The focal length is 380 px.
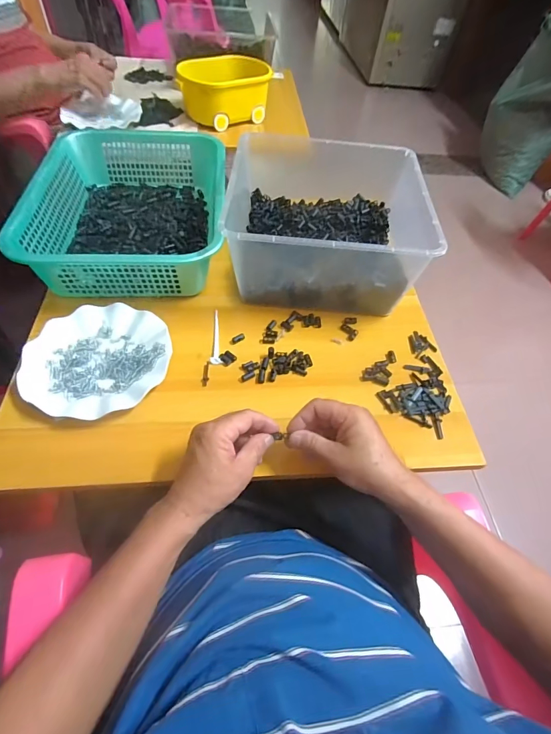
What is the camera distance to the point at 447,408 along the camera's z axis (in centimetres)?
50.9

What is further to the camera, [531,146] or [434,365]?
[531,146]

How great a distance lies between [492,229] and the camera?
1626 mm

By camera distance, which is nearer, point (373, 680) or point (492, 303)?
point (373, 680)

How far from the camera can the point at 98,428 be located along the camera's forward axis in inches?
18.33

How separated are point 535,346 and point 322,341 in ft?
4.768

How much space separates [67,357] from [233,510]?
11.79 inches

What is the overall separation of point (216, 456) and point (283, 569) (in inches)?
4.61

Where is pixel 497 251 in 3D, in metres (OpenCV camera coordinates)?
(0.929, -0.483, 1.604)

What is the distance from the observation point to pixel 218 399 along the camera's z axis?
19.68 inches

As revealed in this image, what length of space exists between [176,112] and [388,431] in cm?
94.6

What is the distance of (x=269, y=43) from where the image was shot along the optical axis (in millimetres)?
1122

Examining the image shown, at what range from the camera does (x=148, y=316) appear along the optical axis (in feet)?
1.804

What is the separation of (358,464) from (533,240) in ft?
6.268

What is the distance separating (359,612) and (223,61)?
115.6 centimetres

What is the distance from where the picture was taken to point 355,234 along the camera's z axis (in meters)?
0.664

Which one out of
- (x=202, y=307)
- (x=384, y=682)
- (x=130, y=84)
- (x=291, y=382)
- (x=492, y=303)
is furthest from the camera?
(x=492, y=303)

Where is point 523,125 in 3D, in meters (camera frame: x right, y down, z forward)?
(1.098, -1.071, 1.696)

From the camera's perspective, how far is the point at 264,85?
0.951 m

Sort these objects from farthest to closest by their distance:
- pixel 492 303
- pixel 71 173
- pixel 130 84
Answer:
pixel 492 303 → pixel 130 84 → pixel 71 173

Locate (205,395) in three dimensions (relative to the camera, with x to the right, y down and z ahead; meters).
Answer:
(-0.091, 0.037, 0.501)

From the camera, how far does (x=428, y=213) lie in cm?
54.3

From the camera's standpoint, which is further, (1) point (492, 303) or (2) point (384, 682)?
(1) point (492, 303)
